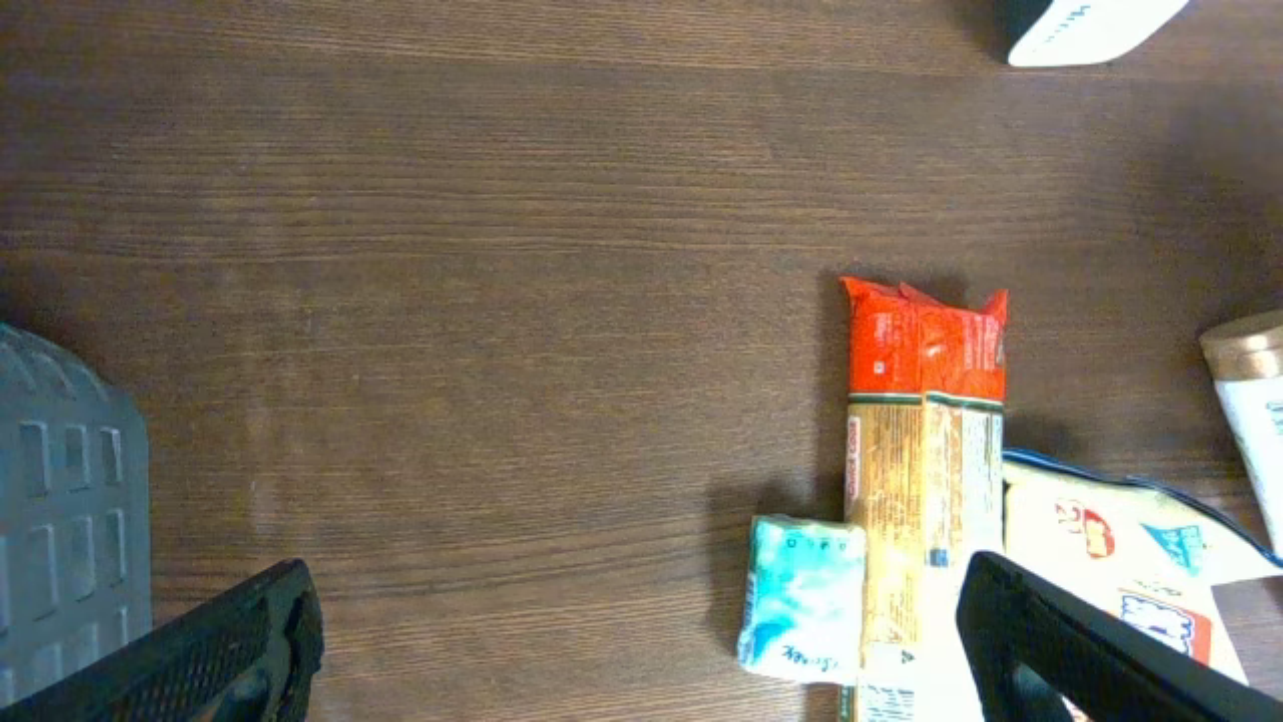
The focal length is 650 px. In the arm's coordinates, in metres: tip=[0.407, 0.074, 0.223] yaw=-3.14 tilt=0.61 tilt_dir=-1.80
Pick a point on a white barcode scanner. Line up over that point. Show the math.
White barcode scanner: at (1067, 31)
Where the gripper would land: (566, 490)
Gap right in the image ≈ 0.276 m
Gap up in the image ≈ 0.262 m
Image right, in the arm's axes = (cos(yaw), sin(yaw)) = (cos(-3.14), sin(-3.14)) = (-1.000, -0.002)
Image up, in the arm's axes = (-sin(yaw), cos(yaw)) = (0.002, -1.000)
Move = gap right · image right + gap up · image up = 0.276 · (-1.000, -0.002) + 0.262 · (0.002, -1.000) = (-0.275, -0.263) m
Target = tip + move = (0.407, 0.074) + (-0.275, -0.263) = (0.132, -0.189) m
Length of the move = √((-0.275)² + (-0.263)²) = 0.381 m
Lined up to begin with (within 0.02 m)? 0.381 ≥ 0.02, so no
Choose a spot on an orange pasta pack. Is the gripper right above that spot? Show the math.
Orange pasta pack: at (929, 370)
Where the gripper would land: (566, 490)
Gap right in the image ≈ 0.180 m
Gap up in the image ≈ 0.063 m
Image right, in the arm's axes = (cos(yaw), sin(yaw)) = (cos(-3.14), sin(-3.14)) = (-1.000, -0.002)
Image up, in the arm's axes = (-sin(yaw), cos(yaw)) = (0.002, -1.000)
Move = gap right · image right + gap up · image up = 0.180 · (-1.000, -0.002) + 0.063 · (0.002, -1.000) = (-0.180, -0.063) m
Target = tip + move = (0.407, 0.074) + (-0.180, -0.063) = (0.227, 0.011) m
Length of the move = √((-0.180)² + (-0.063)²) = 0.191 m
Lined up (within 0.02 m)? 0.191 ≥ 0.02, so no
